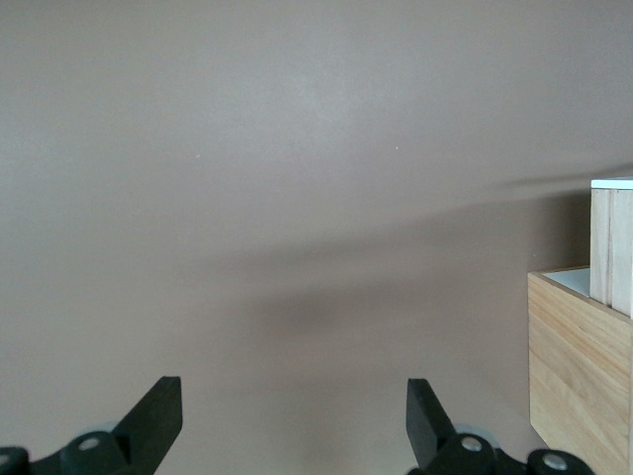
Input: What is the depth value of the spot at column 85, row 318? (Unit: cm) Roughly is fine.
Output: Approximately 57 cm
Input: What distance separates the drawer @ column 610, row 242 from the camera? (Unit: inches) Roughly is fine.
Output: Approximately 16 in
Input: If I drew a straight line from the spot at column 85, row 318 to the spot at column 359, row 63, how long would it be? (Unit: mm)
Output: Approximately 539 mm
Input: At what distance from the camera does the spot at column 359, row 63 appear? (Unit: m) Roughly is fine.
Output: Approximately 0.50 m
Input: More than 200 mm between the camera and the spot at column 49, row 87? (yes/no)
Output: Yes
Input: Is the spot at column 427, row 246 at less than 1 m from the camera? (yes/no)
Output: Yes
